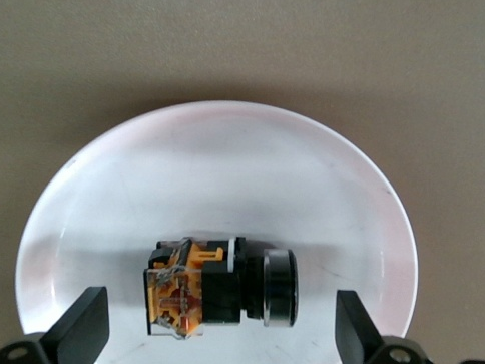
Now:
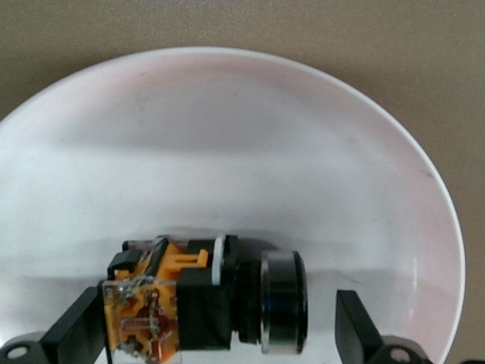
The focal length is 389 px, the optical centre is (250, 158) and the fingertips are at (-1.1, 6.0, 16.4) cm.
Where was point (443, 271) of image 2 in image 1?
[402, 267]
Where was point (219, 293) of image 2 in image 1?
[233, 279]
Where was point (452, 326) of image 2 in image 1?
[410, 310]
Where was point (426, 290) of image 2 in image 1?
[391, 282]
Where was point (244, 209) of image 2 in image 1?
[249, 216]
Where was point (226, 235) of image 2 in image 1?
[237, 237]
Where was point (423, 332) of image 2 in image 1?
[389, 315]
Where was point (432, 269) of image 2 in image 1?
[394, 265]
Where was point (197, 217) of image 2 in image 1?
[214, 222]
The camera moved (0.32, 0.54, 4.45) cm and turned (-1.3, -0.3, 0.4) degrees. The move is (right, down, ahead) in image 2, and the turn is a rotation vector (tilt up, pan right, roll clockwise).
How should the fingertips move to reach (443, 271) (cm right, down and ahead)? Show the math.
Same point in image 1: (402, 267)
Lens distortion: small
Without the rotation = (402, 267) rotated by (1.3, 0.3, -0.4) degrees = (404, 257)
Parallax in x = 404 - 443 = -39 px
Pixels from centre = 404 - 250 = 154 px
Depth = (focal length * move right - pixels from centre * move ahead) / parallax = (389 * 0.32 - 154 * 4.45) / (-39) = (124.48 - 685.3) / (-39) = -560.82 / (-39) = 14.4 cm
Right of the camera = (x - centre x) * depth / focal length = (443 - 250) * 14.4 / 389 = 7.1 cm
Down from the camera = (y - centre y) * depth / focal length = (271 - 158) * 14.4 / 389 = 4.2 cm
From the fingertips = (right, down, depth) - fingertips = (7.1, 4.2, 14.4) - (-1.1, 6.0, 16.4) = (8.2, -1.8, -2.0) cm
Between the fingers? no
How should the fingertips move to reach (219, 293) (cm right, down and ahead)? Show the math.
Same point in image 1: (233, 279)
Lens distortion: small
Without the rotation = (233, 279) rotated by (1.3, 0.3, -0.4) degrees = (236, 269)
Parallax in y = 269 - 293 = -24 px
Pixels from centre = 269 - 158 = 111 px
Depth = (focal length * move down - pixels from centre * move ahead) / parallax = (389 * 0.54 - 111 * 4.45) / (-24) = (210.06 - 493.95) / (-24) = -283.89 / (-24) = 11.8 cm
Right of the camera = (x - centre x) * depth / focal length = (219 - 250) * 11.8 / 389 = -0.9 cm
Down from the camera = (y - centre y) * depth / focal length = (293 - 158) * 11.8 / 389 = 4.1 cm
From the fingertips = (right, down, depth) - fingertips = (-0.9, 4.1, 11.8) - (-1.1, 6.0, 16.4) = (0.2, -1.9, -4.6) cm
Between the fingers? no
